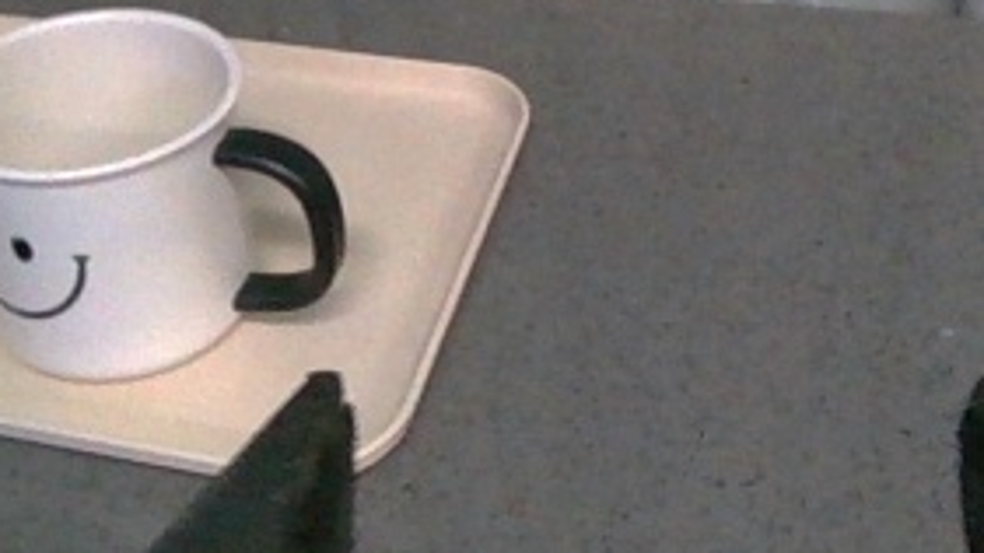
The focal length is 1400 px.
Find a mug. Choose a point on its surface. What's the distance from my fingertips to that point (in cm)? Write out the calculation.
Where the fingertips would meet: at (653, 417), depth ≈ 10.0 cm
Mug: at (89, 288), depth ≈ 40.9 cm
Forward = object depth - fingertip depth = 40.9 - 10.0 = 30.9 cm
Right of the fingertips ≈ -14.1 cm
Down from the fingertips ≈ 3.2 cm
Distance = √(forward² + right² + down²) = √(30.9² + (-14.1)² + 3.2²) = 34.1 cm
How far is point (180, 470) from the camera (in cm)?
40.9
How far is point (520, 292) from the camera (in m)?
0.478
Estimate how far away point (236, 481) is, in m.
0.084
